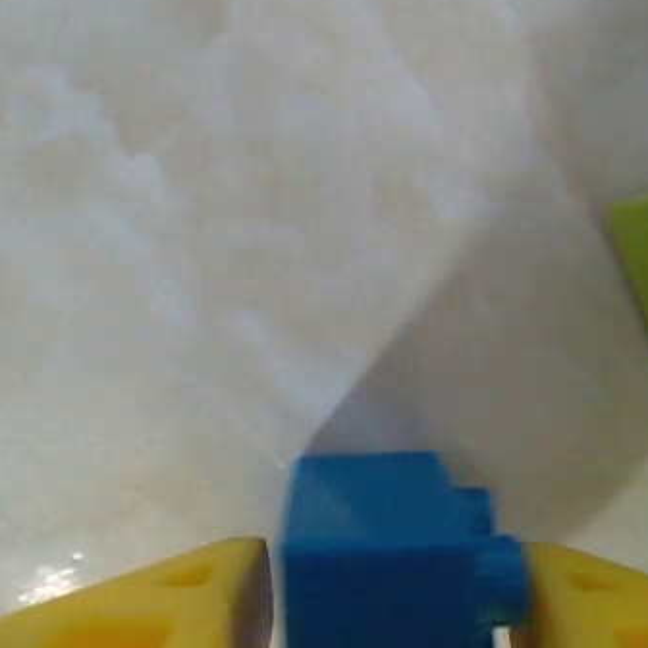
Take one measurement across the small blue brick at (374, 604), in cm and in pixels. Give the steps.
Real span ≈ 2.5 cm
Edges: (284, 604), (531, 604)
Span in the image = 531 - 284 = 247 px
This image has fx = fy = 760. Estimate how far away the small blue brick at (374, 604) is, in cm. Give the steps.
Distance = focal length * real span / span in the image = 760 * 2.5 / 247 = 7.7 cm
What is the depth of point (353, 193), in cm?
10.0
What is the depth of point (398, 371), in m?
0.102
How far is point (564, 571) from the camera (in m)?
0.080
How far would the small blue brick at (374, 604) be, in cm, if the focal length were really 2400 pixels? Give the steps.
Distance = focal length * real span / span in the image = 2400 * 2.5 / 247 = 24.3 cm
